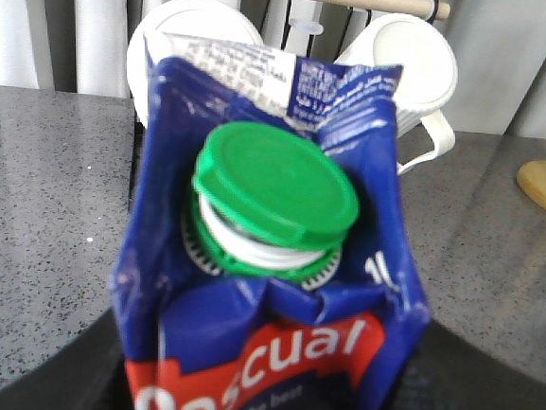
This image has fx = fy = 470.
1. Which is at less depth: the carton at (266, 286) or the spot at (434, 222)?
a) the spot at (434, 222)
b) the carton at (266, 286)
b
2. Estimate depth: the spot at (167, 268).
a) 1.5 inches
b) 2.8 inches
b
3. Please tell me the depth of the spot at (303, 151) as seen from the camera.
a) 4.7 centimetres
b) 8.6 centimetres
b
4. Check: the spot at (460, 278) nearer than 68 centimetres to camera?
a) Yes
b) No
a
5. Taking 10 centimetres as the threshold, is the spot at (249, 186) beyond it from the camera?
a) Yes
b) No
b
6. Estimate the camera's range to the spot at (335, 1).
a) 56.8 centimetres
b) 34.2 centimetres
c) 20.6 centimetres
b
